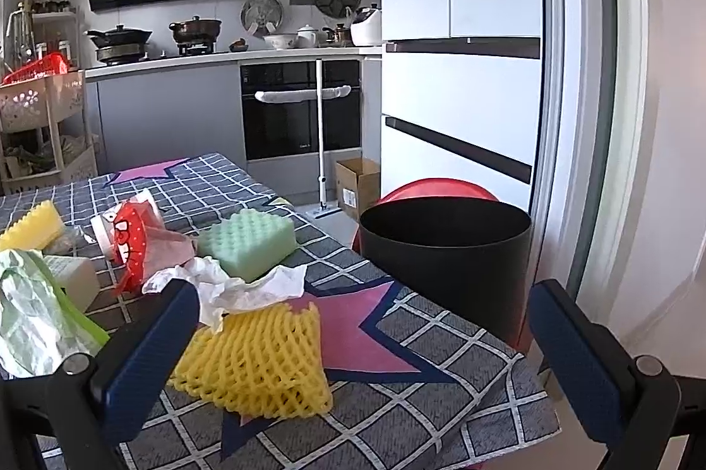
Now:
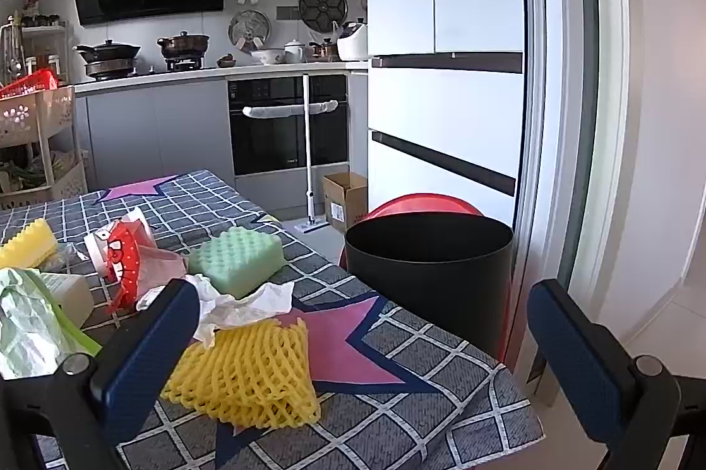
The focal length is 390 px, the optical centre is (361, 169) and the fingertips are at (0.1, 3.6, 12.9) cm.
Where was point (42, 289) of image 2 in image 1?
[44, 272]
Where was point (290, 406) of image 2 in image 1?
[301, 395]
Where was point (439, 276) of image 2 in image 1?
[456, 261]
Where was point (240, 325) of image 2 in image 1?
[250, 310]
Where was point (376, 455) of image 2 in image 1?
[389, 448]
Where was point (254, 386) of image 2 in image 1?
[264, 374]
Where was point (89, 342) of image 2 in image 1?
[93, 328]
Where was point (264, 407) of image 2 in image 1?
[273, 396]
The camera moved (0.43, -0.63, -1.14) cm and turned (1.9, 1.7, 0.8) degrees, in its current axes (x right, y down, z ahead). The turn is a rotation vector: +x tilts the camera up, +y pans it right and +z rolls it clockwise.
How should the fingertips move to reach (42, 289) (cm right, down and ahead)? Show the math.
In image 1: (44, 272)
Lens distortion: too large to triangulate
Estimated depth ~ 20.1 cm
Right of the camera ~ -23.2 cm
Down from the camera ~ 8.7 cm
From the fingertips = (right, down, depth) - fingertips = (-23.2, 8.7, 20.1) - (0.1, 3.6, 12.9) = (-23.3, 5.1, 7.2) cm
Between the fingers? no
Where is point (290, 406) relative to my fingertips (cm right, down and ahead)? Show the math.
In image 1: (301, 395)
Lens distortion: too large to triangulate
Estimated depth ~ 21.5 cm
Right of the camera ~ -4.6 cm
Down from the camera ~ 15.3 cm
From the fingertips = (right, down, depth) - fingertips = (-4.6, 15.3, 21.5) - (0.1, 3.6, 12.9) = (-4.7, 11.7, 8.6) cm
Between the fingers? no
